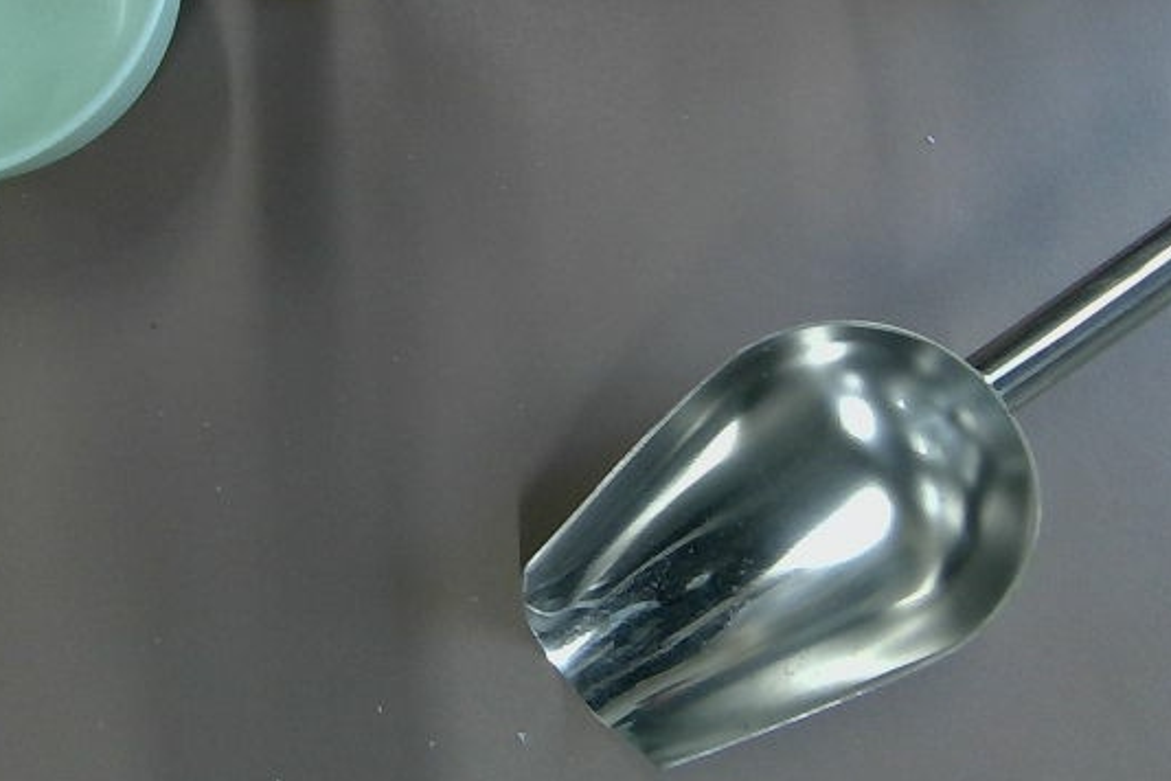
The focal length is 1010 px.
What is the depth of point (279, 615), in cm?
31.4
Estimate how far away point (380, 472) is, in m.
0.318
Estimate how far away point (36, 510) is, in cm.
31.9
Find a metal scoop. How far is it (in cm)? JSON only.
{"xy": [792, 534], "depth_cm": 29.9}
